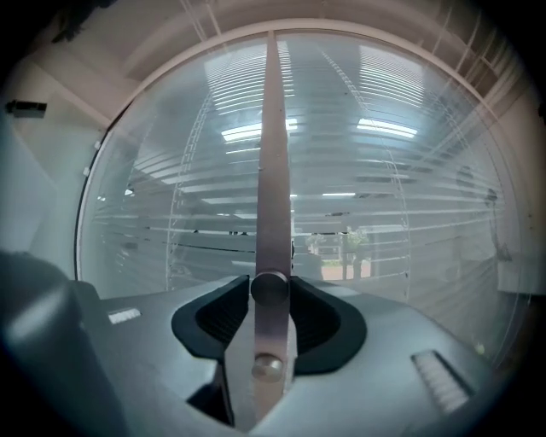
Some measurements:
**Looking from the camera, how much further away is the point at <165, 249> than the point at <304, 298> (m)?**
0.099 m

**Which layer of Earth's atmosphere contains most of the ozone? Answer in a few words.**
The stratosphere

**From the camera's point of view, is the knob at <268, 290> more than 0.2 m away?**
no

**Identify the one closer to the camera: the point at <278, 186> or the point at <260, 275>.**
the point at <260, 275>

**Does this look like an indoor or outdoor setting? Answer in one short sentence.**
It looks like an indoor setting.

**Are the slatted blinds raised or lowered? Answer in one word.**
Lowered

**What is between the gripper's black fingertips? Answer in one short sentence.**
A long, flat metal strip with a pointed end is between them.

